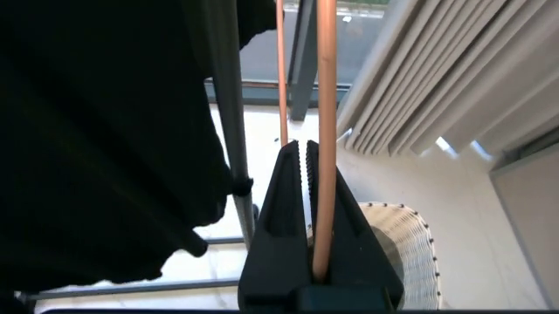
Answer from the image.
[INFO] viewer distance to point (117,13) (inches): 11.9
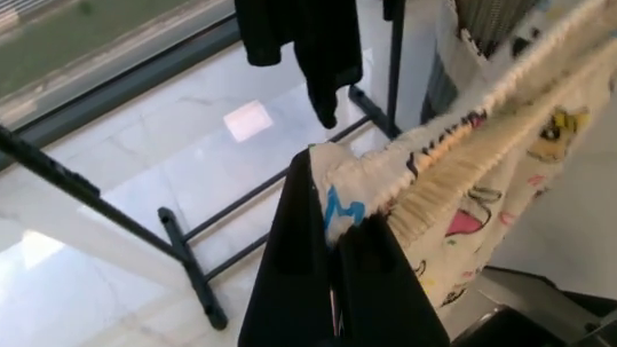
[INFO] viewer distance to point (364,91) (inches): 51.0
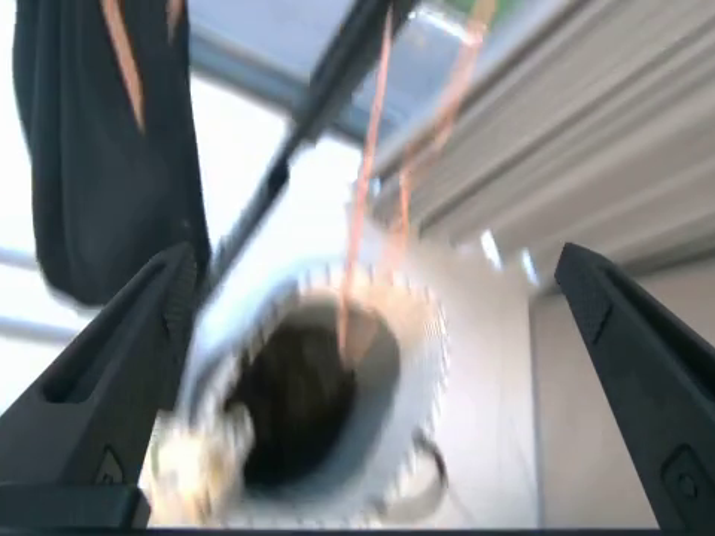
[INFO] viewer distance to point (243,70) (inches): 51.3
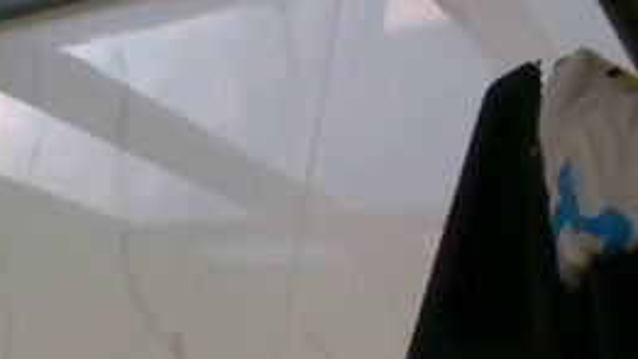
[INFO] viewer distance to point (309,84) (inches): 61.8
